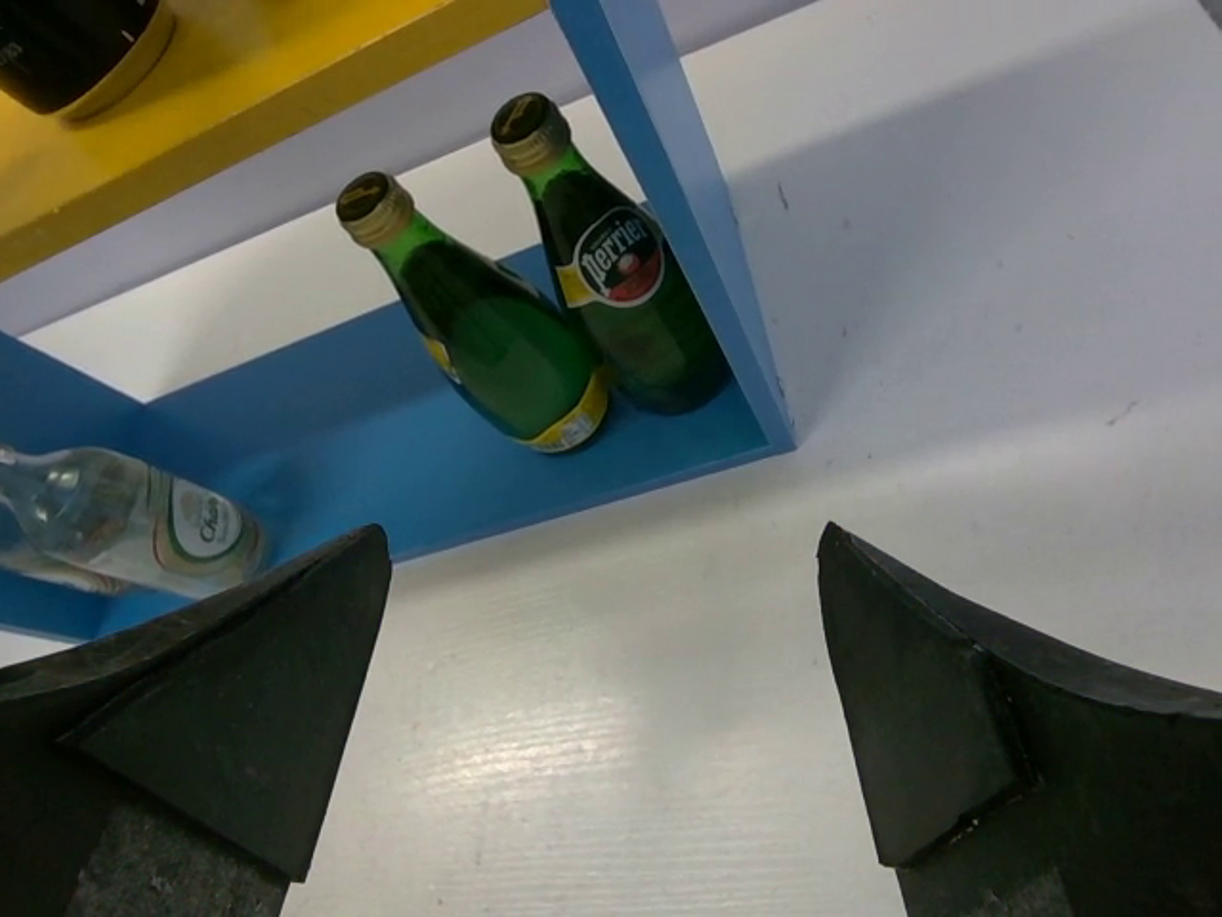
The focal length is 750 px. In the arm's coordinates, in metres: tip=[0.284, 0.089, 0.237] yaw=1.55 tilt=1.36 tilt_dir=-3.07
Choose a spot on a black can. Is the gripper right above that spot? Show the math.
Black can: at (73, 56)
Going straight down, the gripper lands at: (819, 704)
Error right in the image ≈ -0.137 m
Error up in the image ≈ 0.142 m
Image right, in the arm's axes = (cos(yaw), sin(yaw)) = (cos(1.55), sin(1.55)) = (0.021, 1.000)
Image up, in the arm's axes = (-sin(yaw), cos(yaw)) = (-1.000, 0.021)
Move = error right * image right + error up * image up = -0.137 * (0.021, 1.000) + 0.142 * (-1.000, 0.021) = (-0.145, -0.134) m
New position = tip + move = (0.284, 0.089) + (-0.145, -0.134) = (0.139, -0.045) m
Length of the move = sqrt((-0.145)^2 + (-0.134)^2) = 0.197 m
Lined up (within 0.02 m)? 0.197 >= 0.02, so no
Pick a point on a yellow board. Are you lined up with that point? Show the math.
Yellow board: at (252, 71)
Going straight down, the gripper lands at: (819, 704)
Error right in the image ≈ -0.083 m
Error up in the image ≈ 0.128 m
Image right, in the arm's axes = (cos(yaw), sin(yaw)) = (cos(1.55), sin(1.55)) = (0.021, 1.000)
Image up, in the arm's axes = (-sin(yaw), cos(yaw)) = (-1.000, 0.021)
Move = error right * image right + error up * image up = -0.083 * (0.021, 1.000) + 0.128 * (-1.000, 0.021) = (-0.130, -0.080) m
New position = tip + move = (0.284, 0.089) + (-0.130, -0.080) = (0.154, 0.009) m
Length of the move = sqrt((-0.130)^2 + (-0.080)^2) = 0.153 m
Lined up (within 0.02 m)? 0.153 >= 0.02, so no
